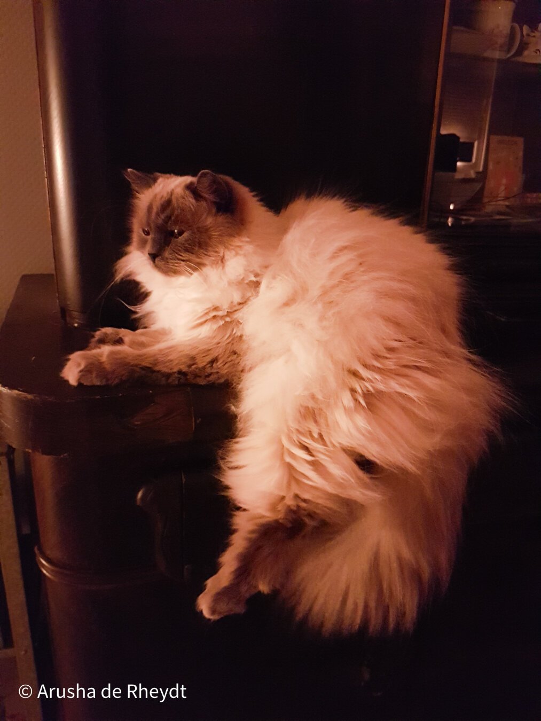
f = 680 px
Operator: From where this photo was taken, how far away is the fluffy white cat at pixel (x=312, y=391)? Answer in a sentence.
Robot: Looking through the camera, the fluffy white cat at pixel (x=312, y=391) is about 696 mm away.
